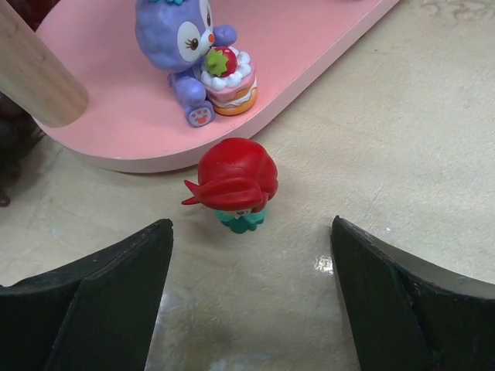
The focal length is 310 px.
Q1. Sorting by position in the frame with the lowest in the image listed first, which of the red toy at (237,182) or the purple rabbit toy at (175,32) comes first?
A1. the red toy

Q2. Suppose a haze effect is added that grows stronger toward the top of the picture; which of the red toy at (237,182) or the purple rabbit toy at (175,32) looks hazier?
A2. the purple rabbit toy

